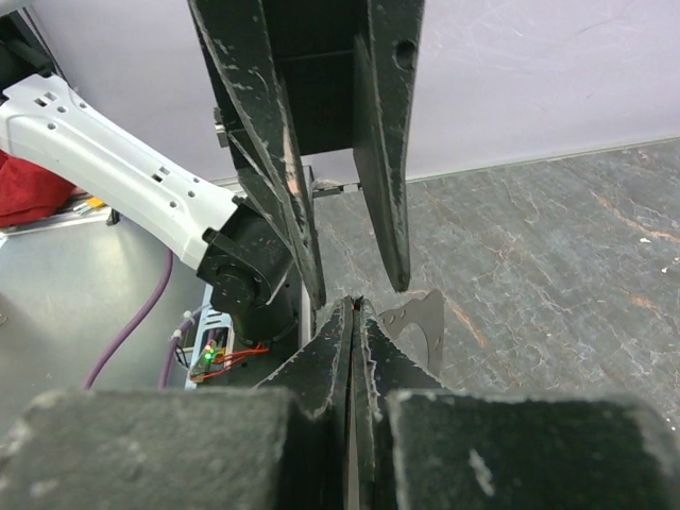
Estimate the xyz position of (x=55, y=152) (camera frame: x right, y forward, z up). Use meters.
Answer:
(-0.224, 0.370, 0.081)

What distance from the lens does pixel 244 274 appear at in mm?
383

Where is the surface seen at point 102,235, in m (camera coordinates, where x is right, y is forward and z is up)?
(-0.342, 0.675, 0.028)

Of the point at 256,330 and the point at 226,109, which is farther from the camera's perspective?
the point at 256,330

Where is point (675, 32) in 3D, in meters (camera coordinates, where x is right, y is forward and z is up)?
(0.458, 0.605, 0.304)

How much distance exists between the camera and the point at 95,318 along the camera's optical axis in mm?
551

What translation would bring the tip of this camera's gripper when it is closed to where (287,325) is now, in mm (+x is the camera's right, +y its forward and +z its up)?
(-57, 317, -54)

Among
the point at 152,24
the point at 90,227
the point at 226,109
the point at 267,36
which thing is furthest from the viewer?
the point at 90,227

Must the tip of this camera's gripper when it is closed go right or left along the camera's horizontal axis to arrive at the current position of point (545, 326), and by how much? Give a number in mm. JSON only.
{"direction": "right", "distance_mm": 199}

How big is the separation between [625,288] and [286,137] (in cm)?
44.7

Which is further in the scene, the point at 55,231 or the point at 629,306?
the point at 55,231

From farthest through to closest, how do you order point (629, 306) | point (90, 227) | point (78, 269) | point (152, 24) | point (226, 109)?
point (90, 227) → point (78, 269) → point (152, 24) → point (629, 306) → point (226, 109)

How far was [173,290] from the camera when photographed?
0.567m

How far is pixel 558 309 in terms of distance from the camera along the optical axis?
0.456 metres

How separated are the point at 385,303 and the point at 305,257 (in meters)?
0.353

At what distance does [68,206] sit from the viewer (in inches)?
29.25

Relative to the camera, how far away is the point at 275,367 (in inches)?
17.89

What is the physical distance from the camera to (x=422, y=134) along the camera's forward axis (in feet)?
2.292

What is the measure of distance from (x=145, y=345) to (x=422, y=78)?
0.496 metres

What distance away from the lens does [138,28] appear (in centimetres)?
58.2

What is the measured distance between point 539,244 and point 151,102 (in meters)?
0.548

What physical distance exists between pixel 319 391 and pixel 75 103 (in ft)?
1.316

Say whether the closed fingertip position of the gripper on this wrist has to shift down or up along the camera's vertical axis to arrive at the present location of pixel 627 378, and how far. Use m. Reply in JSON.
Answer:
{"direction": "down", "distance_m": 0.092}

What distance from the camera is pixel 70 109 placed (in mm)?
375

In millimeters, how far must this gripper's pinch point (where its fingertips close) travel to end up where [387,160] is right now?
51

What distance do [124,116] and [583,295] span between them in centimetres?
63.8

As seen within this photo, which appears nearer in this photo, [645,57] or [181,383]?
[181,383]
